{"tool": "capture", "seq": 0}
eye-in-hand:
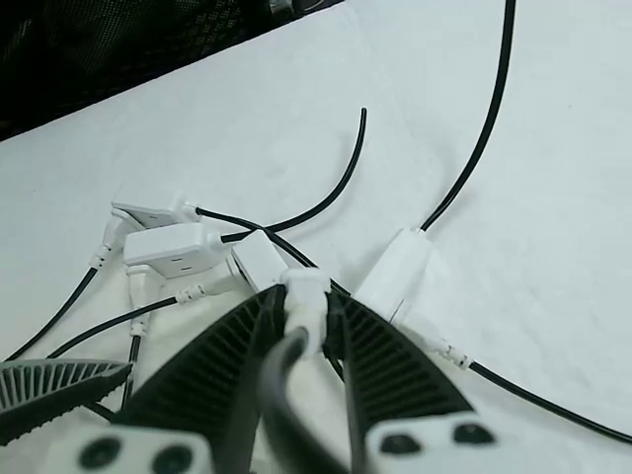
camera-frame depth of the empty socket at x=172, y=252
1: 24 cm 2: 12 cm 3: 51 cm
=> 1
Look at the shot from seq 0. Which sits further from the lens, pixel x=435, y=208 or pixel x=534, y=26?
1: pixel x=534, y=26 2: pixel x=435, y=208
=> 1
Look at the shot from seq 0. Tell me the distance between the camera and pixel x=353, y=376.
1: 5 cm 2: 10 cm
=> 2
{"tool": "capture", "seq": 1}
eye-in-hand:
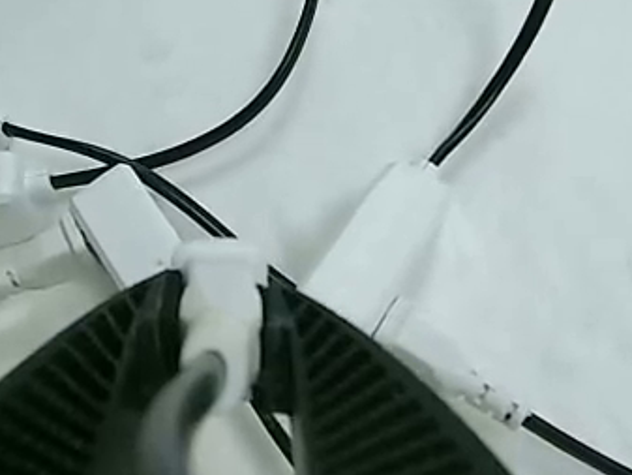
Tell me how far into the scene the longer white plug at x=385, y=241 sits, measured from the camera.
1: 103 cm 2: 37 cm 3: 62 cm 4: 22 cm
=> 4
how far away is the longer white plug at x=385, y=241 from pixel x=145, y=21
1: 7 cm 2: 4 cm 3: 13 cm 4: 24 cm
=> 3
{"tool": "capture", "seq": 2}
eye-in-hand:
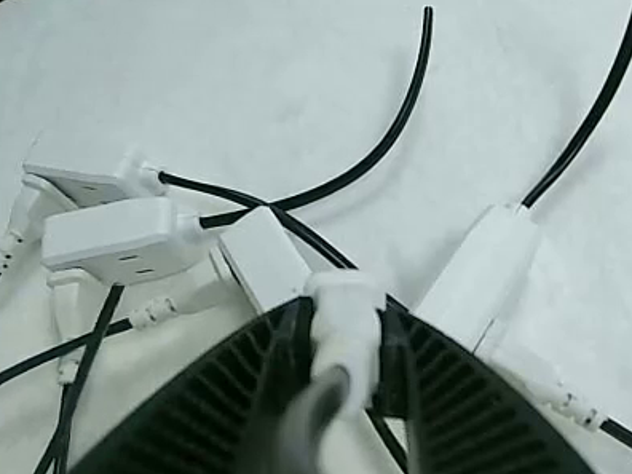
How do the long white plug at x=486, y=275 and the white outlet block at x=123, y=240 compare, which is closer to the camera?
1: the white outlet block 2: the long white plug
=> 2
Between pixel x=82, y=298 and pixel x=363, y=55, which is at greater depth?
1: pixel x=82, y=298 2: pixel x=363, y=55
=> 2
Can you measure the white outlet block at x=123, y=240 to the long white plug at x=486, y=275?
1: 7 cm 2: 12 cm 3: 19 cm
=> 2
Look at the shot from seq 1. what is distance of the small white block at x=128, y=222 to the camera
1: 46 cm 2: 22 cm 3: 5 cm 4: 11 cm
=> 2
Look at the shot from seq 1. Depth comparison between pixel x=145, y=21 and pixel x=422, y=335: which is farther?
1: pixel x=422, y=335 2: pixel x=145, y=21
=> 2
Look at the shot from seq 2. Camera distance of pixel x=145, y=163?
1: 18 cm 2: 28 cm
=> 2
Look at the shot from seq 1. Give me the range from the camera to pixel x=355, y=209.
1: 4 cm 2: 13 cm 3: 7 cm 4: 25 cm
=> 4
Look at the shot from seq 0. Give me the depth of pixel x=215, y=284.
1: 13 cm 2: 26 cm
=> 2
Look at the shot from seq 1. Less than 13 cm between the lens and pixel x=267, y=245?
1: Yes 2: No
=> 2
